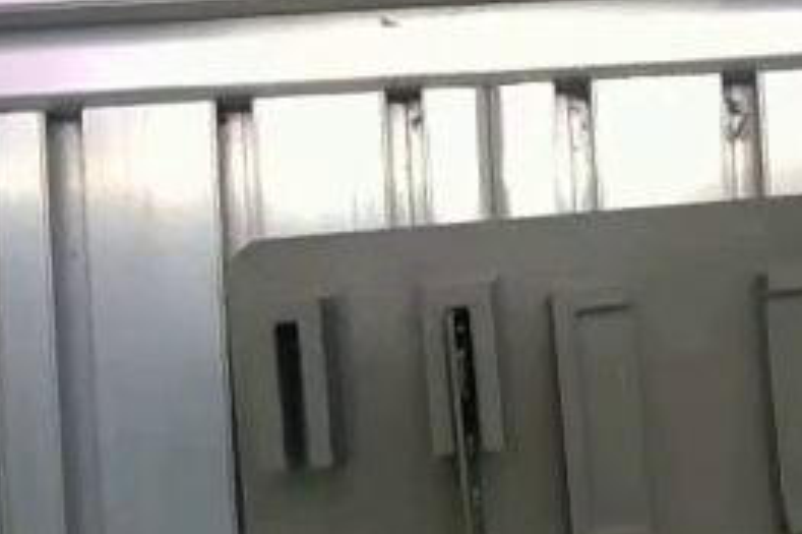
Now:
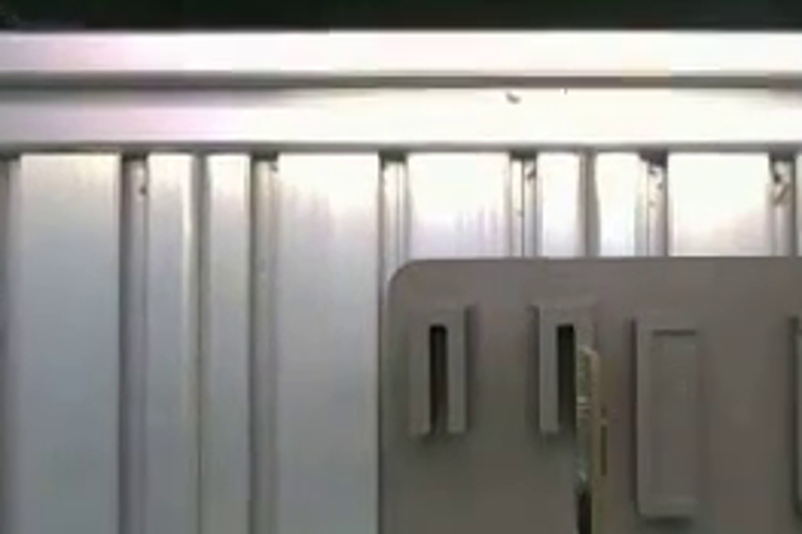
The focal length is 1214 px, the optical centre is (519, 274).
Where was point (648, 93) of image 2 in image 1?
[560, 7]
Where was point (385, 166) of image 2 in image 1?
[225, 118]
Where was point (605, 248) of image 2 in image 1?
[516, 209]
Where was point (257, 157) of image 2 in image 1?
[55, 115]
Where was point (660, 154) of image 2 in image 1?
[580, 83]
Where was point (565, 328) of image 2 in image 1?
[459, 312]
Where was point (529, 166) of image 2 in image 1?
[413, 108]
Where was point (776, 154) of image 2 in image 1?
[729, 75]
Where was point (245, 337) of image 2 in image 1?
[51, 351]
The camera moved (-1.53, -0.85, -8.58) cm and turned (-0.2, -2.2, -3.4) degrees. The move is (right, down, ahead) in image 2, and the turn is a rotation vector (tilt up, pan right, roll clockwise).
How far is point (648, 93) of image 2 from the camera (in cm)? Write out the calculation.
In image 1: (560, 7)
Lens distortion: small
With the camera's turn undone = (560, 7) rotated by (0.2, 2.2, 3.4) degrees = (623, 6)
Parallax in y = 6 − 93 = -87 px
Pixels from centre = 6 − 274 = -268 px
Depth = (focal length × move down − pixels from centre × move ahead) / parallax = (1214 × (-0.85) − (-268) × (-8.58)) / (-87) = (-1031.9 − 2299.44) / (-87) = -3331.34 / (-87) = 38.3 cm
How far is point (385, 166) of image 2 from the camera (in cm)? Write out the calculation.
In image 1: (225, 118)
Lens distortion: small
With the camera's turn undone = (225, 118) rotated by (0.2, 2.2, 3.4) degrees = (284, 99)
Parallax in x = 284 − 385 = -101 px
Pixels from centre = 284 − 519 = -235 px
Depth = (focal length × move right − pixels from centre × move ahead) / parallax = (1214 × (-1.53) − (-235) × (-8.58)) / (-101) = (-1857.42 − 2016.3) / (-101) = -3873.72 / (-101) = 38.4 cm
